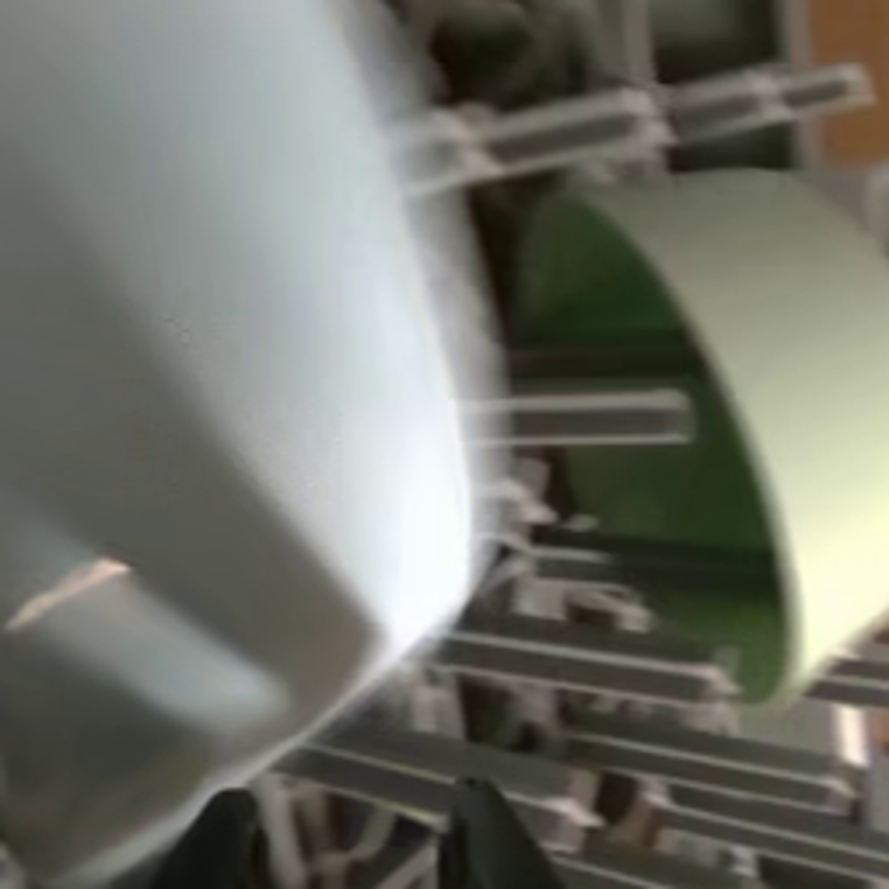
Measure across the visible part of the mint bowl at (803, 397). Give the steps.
True size: about 10.0 cm
Edge pixels: (631, 183), (860, 640)
Size in pixels = sqrt((860 - 631)^2 + (640 - 183)^2) = 511 px
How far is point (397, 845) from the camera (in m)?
0.277
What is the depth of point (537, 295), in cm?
24.9
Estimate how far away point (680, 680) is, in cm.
22.4
